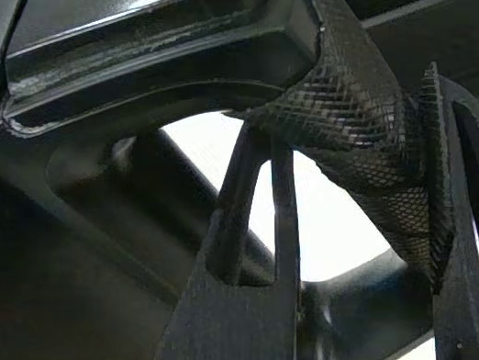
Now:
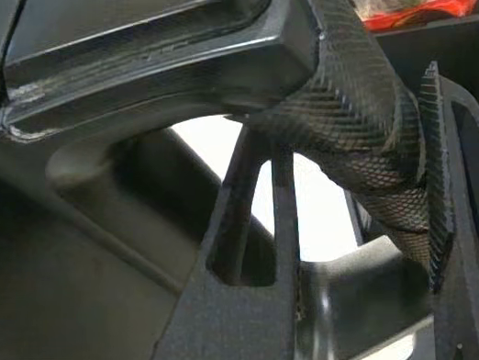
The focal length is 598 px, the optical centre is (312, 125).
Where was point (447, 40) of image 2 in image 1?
out of view
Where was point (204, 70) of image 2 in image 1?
on the gripper
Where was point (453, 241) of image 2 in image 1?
on the gripper
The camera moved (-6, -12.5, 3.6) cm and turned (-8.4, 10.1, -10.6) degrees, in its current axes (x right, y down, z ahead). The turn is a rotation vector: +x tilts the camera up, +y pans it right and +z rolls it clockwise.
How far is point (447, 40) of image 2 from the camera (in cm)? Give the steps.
Same point in image 1: out of view, so can't triangulate
Depth ≈ 31.1 cm
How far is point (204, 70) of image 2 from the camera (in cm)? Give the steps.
Same point in image 1: it moves with the camera, so can't triangulate
Depth ≈ 8.0 cm
